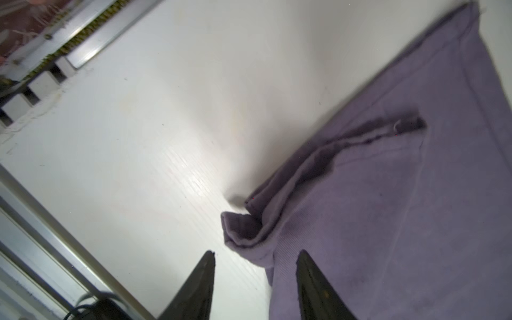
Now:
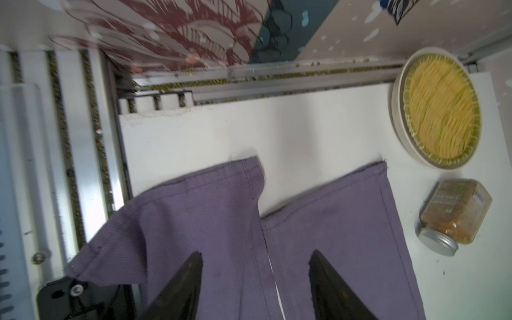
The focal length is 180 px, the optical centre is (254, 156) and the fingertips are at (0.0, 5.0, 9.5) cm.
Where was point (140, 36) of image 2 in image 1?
out of view
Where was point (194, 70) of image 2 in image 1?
[66, 12]
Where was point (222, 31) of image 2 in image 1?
out of view
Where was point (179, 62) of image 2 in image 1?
[25, 9]
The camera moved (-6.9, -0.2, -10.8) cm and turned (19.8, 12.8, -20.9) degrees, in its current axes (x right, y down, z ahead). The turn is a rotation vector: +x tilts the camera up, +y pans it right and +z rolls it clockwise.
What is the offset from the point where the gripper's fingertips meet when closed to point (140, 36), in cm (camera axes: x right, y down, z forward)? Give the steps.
Same point in image 1: out of view, so can't triangulate
Depth ≈ 19.6 cm
Right of the camera ≈ -12.5 cm
Down from the camera ≈ -12.3 cm
Offset = (right, down, depth) - fingertips = (-12.5, -12.3, 19.6) - (0.0, 5.0, 9.5) = (-12.5, -17.3, 10.1) cm
Would the fingertips close on that exact spot? no
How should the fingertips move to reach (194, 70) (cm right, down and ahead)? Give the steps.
Same point in image 1: (66, 12)
Lens distortion: small
Without the rotation = (66, 12) rotated by (-19.8, -12.8, 20.9) degrees = (87, 17)
Disparity in x = 87 - 194 = -107 px
Pixels from centre = 87 - 254 = -167 px
Depth = (focal length * move right - pixels from centre * move ahead) / disparity = (180 * (-6.9) - (-167) * (-10.8)) / (-107) = (-1242 - 1803.6) / (-107) = -3045.6 / (-107) = 28.5 cm
Right of the camera ≈ -9.5 cm
Down from the camera ≈ -12.7 cm
Offset = (right, down, depth) - fingertips = (-9.5, -12.7, 28.5) - (0.0, 5.0, 9.5) = (-9.5, -17.7, 19.0) cm
Would the fingertips close on that exact spot? no
